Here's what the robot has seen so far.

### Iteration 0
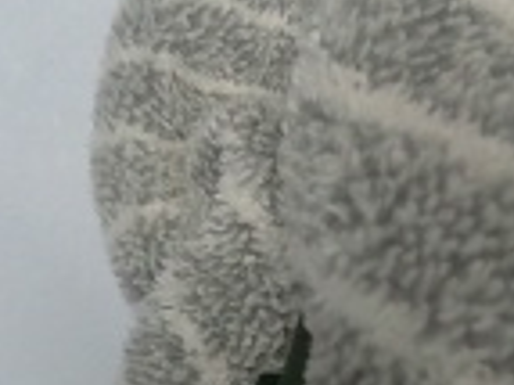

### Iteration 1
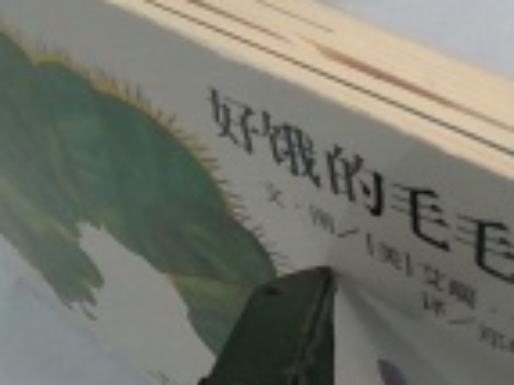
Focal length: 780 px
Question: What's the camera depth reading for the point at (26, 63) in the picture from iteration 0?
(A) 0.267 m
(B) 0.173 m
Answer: (B) 0.173 m

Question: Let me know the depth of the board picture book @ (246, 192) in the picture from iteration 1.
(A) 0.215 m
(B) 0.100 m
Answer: (B) 0.100 m

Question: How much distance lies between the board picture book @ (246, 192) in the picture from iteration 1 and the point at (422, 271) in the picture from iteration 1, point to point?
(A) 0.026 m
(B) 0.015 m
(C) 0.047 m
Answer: (A) 0.026 m

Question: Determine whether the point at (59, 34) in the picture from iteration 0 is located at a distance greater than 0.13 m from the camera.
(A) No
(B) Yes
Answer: (B) Yes

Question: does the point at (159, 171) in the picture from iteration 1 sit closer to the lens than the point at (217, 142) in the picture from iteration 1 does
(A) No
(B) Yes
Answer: (A) No

